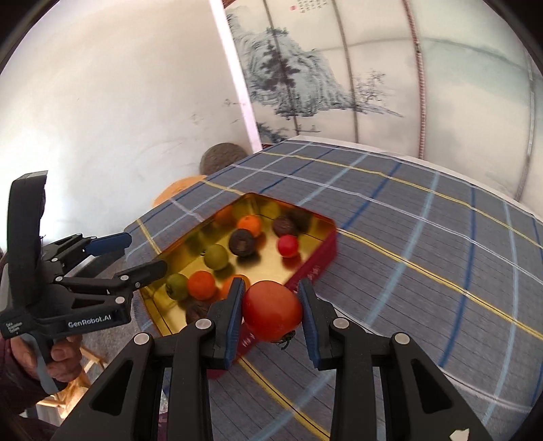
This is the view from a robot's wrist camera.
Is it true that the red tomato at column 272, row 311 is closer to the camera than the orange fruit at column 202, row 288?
Yes.

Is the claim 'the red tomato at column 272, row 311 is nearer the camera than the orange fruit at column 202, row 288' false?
No.

